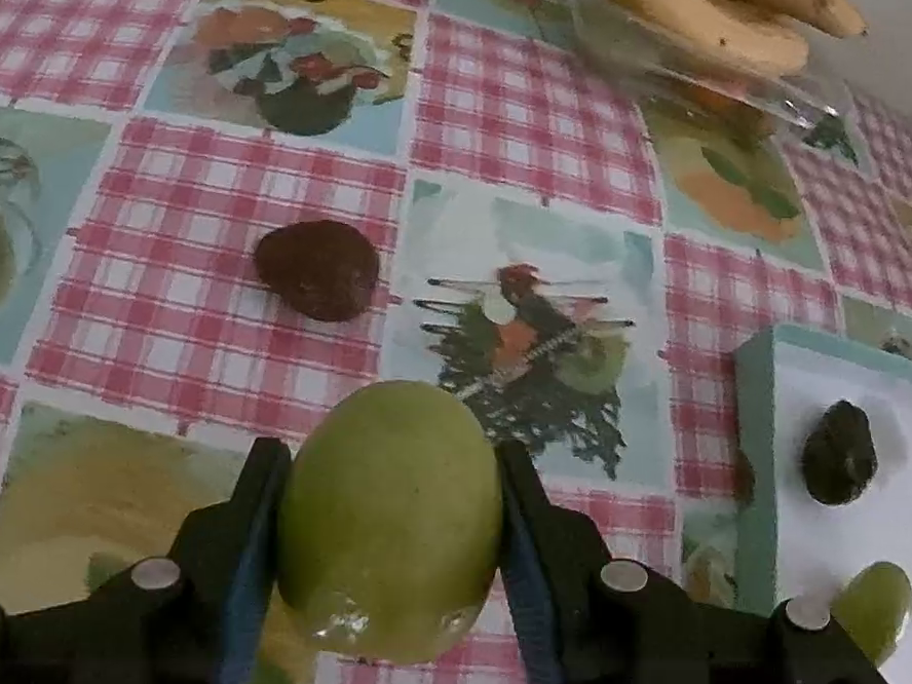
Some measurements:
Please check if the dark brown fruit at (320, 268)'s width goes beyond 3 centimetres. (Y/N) Y
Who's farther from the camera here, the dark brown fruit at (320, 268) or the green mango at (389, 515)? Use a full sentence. Given the dark brown fruit at (320, 268) and the green mango at (389, 515), the farther one from the lens is the dark brown fruit.
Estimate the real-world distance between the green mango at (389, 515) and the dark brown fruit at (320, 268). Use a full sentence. Taking depth into account, the green mango at (389, 515) and the dark brown fruit at (320, 268) are 13.1 centimetres apart.
